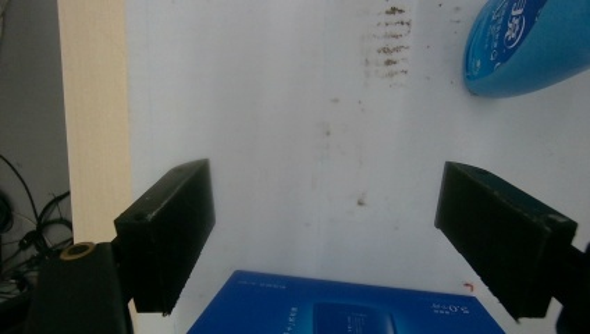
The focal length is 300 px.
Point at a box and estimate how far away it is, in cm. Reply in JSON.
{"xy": [263, 304], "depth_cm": 26.3}
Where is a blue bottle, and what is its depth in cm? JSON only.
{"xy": [528, 50], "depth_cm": 18.2}
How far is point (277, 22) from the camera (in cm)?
28.6
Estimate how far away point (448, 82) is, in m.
0.275
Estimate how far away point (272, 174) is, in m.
0.306
